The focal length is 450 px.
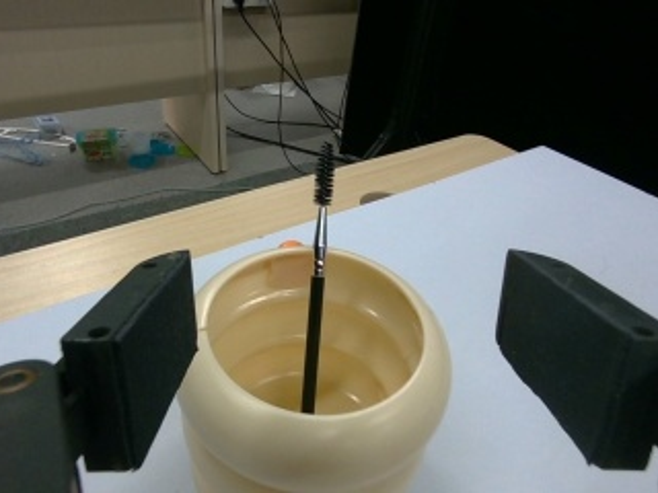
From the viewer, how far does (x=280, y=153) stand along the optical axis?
6.407ft

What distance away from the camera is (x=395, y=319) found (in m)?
0.193

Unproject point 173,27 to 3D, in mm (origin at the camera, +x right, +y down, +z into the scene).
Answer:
(-481, -677, 1357)

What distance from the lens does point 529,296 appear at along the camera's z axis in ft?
0.305

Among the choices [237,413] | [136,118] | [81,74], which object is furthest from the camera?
[136,118]

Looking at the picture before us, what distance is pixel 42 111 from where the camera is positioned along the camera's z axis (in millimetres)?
1272

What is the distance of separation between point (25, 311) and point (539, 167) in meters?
0.518

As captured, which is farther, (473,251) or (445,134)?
(445,134)

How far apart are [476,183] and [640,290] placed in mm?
176

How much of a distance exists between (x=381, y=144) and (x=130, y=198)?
906mm

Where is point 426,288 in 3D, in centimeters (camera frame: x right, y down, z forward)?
(7.2, 3.1, 33.2)

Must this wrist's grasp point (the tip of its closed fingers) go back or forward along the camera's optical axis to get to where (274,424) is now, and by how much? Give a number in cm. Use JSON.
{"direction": "forward", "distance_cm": 1.9}

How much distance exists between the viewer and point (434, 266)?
1.161 ft

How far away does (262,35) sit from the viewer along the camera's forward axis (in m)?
1.530

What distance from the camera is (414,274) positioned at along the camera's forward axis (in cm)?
34.3

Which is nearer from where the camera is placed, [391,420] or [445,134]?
[391,420]

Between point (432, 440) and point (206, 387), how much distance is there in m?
0.146

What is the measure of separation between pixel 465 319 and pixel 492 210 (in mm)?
159

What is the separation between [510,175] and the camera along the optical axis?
492mm

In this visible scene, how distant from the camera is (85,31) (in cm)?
122.2

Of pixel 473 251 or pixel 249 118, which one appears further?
pixel 249 118

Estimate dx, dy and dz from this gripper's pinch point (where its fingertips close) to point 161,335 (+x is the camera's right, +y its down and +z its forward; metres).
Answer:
(-0.036, 0.009, -0.033)

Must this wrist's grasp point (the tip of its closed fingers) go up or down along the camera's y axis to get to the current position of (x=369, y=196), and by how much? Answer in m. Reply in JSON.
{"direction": "up", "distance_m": 0.060}

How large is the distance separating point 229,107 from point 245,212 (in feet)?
6.594

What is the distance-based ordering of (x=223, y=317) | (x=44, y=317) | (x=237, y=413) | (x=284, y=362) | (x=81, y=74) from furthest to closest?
(x=81, y=74), (x=44, y=317), (x=284, y=362), (x=223, y=317), (x=237, y=413)

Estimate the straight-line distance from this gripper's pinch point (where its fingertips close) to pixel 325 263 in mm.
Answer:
87

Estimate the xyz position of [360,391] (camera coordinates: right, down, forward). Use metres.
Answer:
(0.017, 0.077, 0.239)
